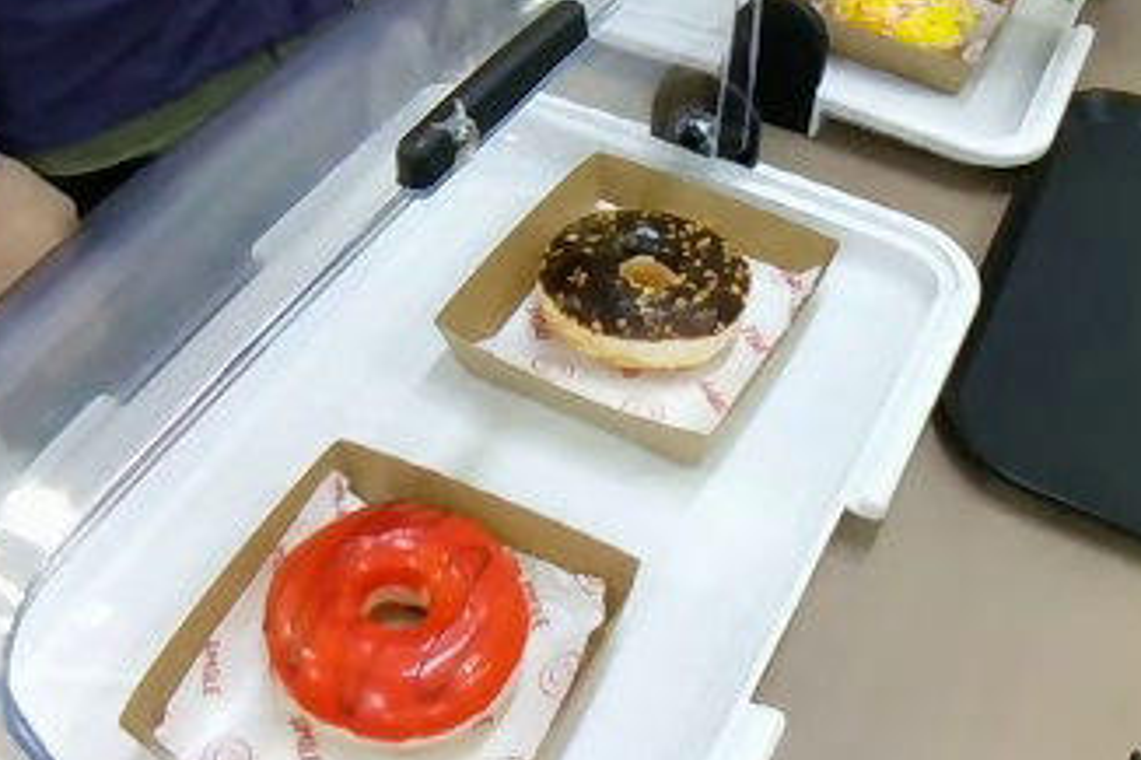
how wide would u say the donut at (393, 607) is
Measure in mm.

Approx. 90mm.

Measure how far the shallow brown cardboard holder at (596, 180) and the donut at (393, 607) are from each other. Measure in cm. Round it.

Approx. 25cm.

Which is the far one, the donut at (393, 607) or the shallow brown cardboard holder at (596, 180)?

The shallow brown cardboard holder.

